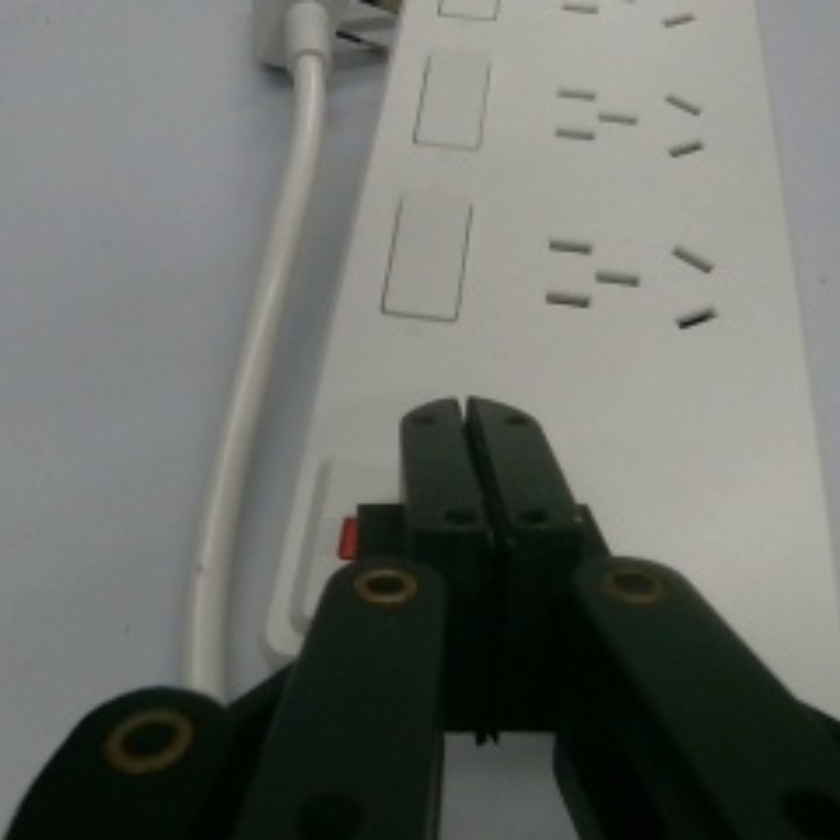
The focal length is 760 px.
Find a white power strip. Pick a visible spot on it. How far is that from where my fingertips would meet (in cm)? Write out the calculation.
Where the fingertips would meet: at (450, 470), depth ≈ 11.4 cm
White power strip: at (568, 288), depth ≈ 14.2 cm
Ahead = object depth - fingertip depth = 14.2 - 11.4 = 2.8 cm
Right of the fingertips ≈ 2.5 cm
Down from the fingertips ≈ -3.2 cm
Distance = √(ahead² + right² + down²) = √(2.8² + 2.5² + (-3.2)²) = 4.9 cm
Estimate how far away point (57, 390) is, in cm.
15.8
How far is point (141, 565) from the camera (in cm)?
14.0
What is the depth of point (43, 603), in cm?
13.7
